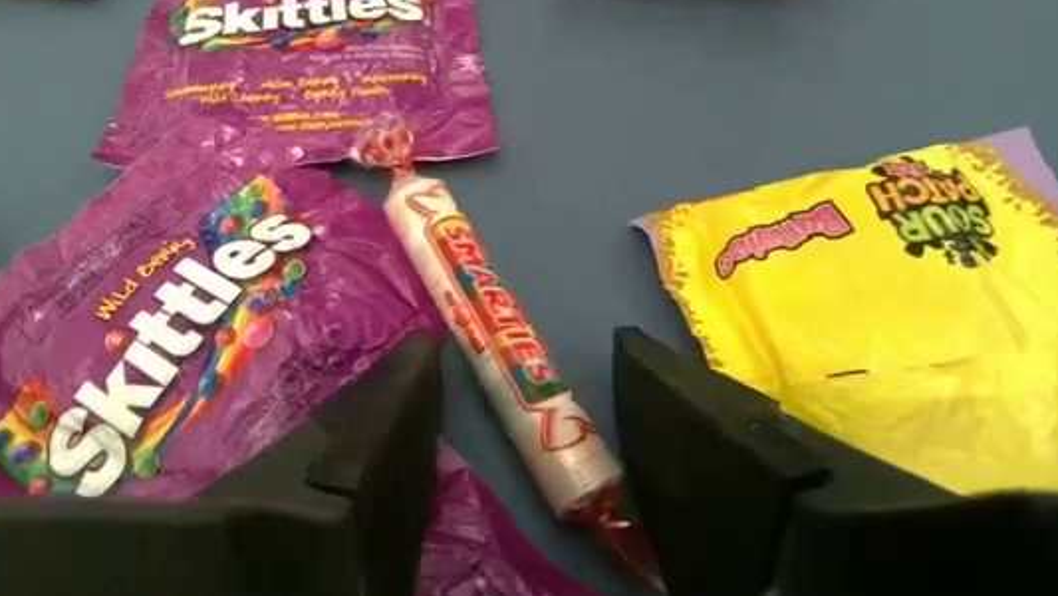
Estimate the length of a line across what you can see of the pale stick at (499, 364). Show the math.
Physical span ≈ 1.2 cm
Edges: (476, 379), (541, 339)
Span in pixels = sqrt((541 - 476)^2 + (379 - 339)^2) = 76 px
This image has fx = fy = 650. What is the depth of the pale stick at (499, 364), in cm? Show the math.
Distance = focal length * physical span / span in pixels = 650 * 1.2 / 76 = 10.3 cm
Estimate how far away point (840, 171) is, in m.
0.119
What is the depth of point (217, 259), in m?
0.117
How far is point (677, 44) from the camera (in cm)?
15.3
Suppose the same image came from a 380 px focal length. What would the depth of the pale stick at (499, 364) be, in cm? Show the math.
Distance = focal length * physical span / span in pixels = 380 * 1.2 / 76 = 6.0 cm
